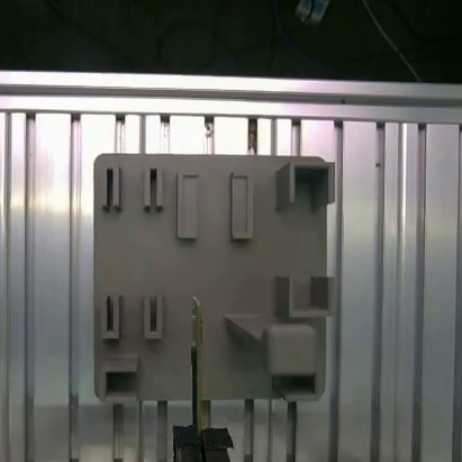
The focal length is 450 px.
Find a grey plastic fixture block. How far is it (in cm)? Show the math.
Location: (224, 231)
Edge pixels: (214, 156), (214, 398)
Size in the image = 398 − 156 = 242 px
Physical size ≈ 21.5 cm
Depth = focal length × physical size / size in the image = 450 × 21.5 / 242 = 40.0 cm
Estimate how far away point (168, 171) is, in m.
0.390
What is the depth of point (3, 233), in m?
0.393
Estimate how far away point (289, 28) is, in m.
1.226
